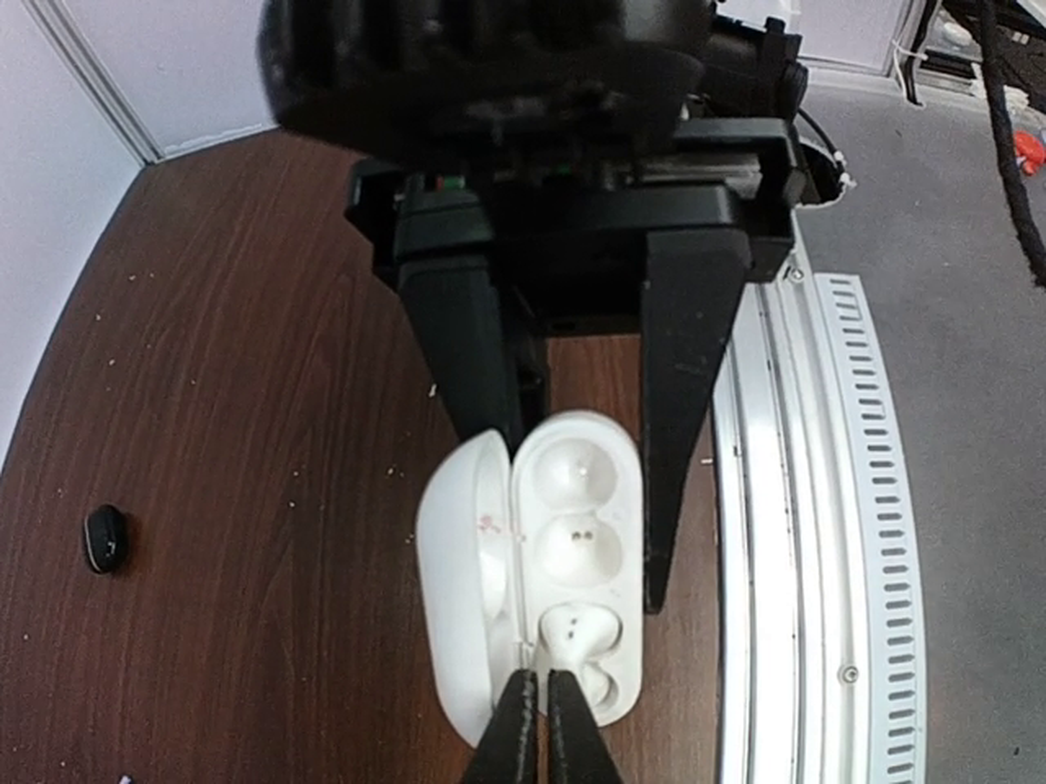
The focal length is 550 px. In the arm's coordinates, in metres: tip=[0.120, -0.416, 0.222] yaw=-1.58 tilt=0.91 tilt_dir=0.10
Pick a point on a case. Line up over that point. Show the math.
Case: at (531, 539)
Spot straight below the gripper: (545, 693)
Offset right in the picture ~ -0.001 m
Offset up in the picture ~ 0.029 m
Picture right, in the arm's axes = (cos(yaw), sin(yaw)) = (cos(-1.58), sin(-1.58)) = (-0.009, -1.000)
Picture up, in the arm's axes = (-sin(yaw), cos(yaw)) = (1.000, -0.009)
Move = offset right * picture right + offset up * picture up = -0.001 * (-0.009, -1.000) + 0.029 * (1.000, -0.009) = (0.029, 0.001) m
New position = tip + move = (0.120, -0.416) + (0.029, 0.001) = (0.149, -0.415) m
Distance to move = sqrt(0.029**2 + 0.001**2) = 0.029 m
Lined up already (within 0.02 m)? 0.029 >= 0.02, so no
